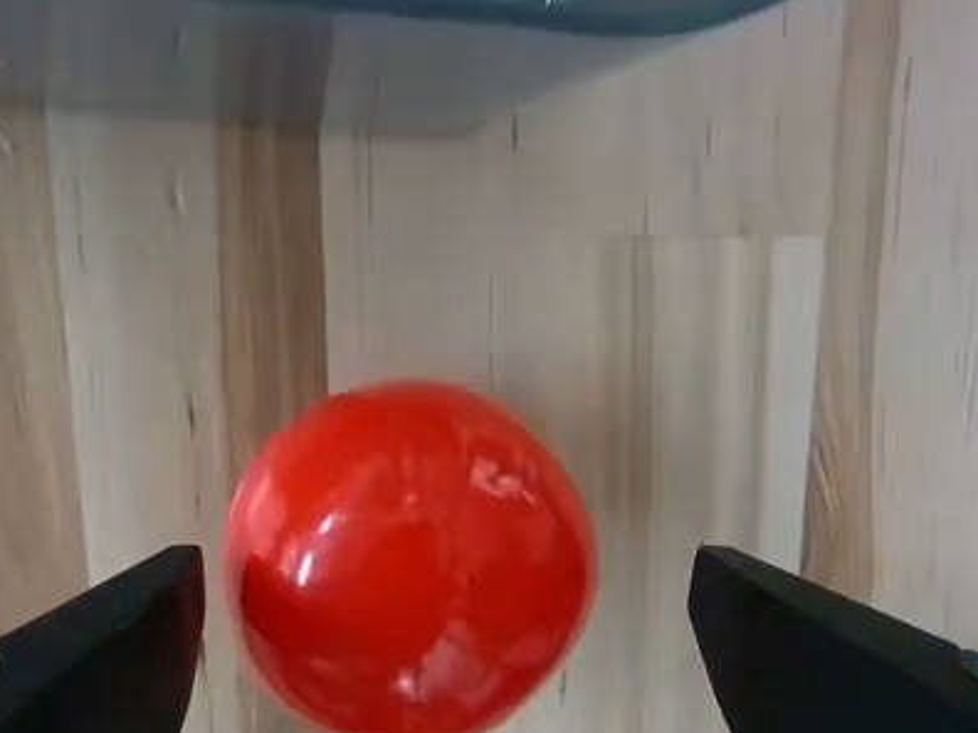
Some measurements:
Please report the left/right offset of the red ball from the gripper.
left by 0.3 inches

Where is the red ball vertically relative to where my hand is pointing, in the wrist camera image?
up by 0.2 inches

